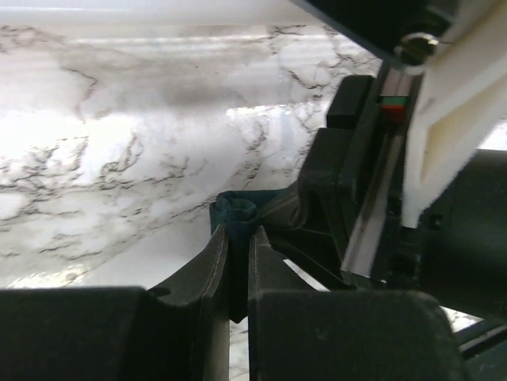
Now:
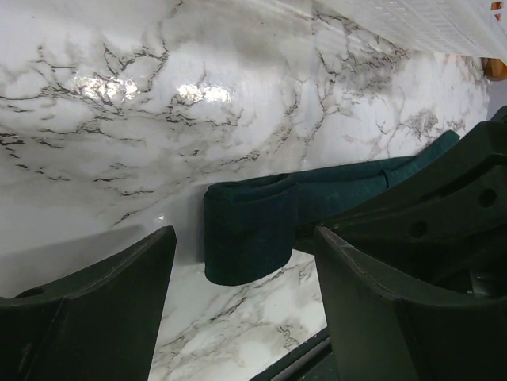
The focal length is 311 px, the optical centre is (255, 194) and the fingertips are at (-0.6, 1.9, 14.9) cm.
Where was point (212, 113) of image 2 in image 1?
[150, 171]
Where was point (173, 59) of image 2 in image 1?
[96, 133]
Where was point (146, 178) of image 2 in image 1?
[89, 243]
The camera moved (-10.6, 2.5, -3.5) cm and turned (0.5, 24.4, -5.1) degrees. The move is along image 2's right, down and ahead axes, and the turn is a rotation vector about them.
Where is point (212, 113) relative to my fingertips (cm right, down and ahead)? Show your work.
In image 1: (150, 171)
Lens distortion: small
With the camera's turn undone = (150, 171) rotated by (-0.5, -24.4, 5.1) degrees = (-32, 148)
Disparity in x = -32 - 212 = -244 px
Pixels from centre = -32 - 255 = -287 px
Depth = (focal length * move right - pixels from centre * move ahead) / disparity = (311 * (-10.6) - (-287) * (-3.5)) / (-244) = (-3296.6 - 1004.5) / (-244) = -4301.1 / (-244) = 17.6 cm
Right of the camera = (x - centre x) * depth / focal length = (212 - 255) * 17.6 / 311 = -2.4 cm
Down from the camera = (y - centre y) * depth / focal length = (113 - 194) * 17.6 / 311 = -4.6 cm
From the fingertips = (right, down, depth) - fingertips = (-2.4, -4.6, 17.6) - (-0.6, 1.9, 14.9) = (-1.8, -6.5, 2.7) cm
Is that point where the fingertips would close? no
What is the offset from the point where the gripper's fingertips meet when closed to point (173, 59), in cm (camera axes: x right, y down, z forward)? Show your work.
In image 1: (96, 133)
Lens distortion: small
With the camera's turn undone = (96, 133) rotated by (-0.5, -24.4, 5.1) degrees = (-124, 84)
Disparity in x = -124 - 173 = -297 px
Pixels from centre = -124 - 255 = -379 px
Depth = (focal length * move right - pixels from centre * move ahead) / disparity = (311 * (-10.6) - (-379) * (-3.5)) / (-297) = (-3296.6 - 1326.5) / (-297) = -4623.1 / (-297) = 15.6 cm
Right of the camera = (x - centre x) * depth / focal length = (173 - 255) * 15.6 / 311 = -4.1 cm
Down from the camera = (y - centre y) * depth / focal length = (59 - 194) * 15.6 / 311 = -6.8 cm
From the fingertips = (right, down, depth) - fingertips = (-4.1, -6.8, 15.6) - (-0.6, 1.9, 14.9) = (-3.5, -8.7, 0.7) cm
Is that point where the fingertips would close? no
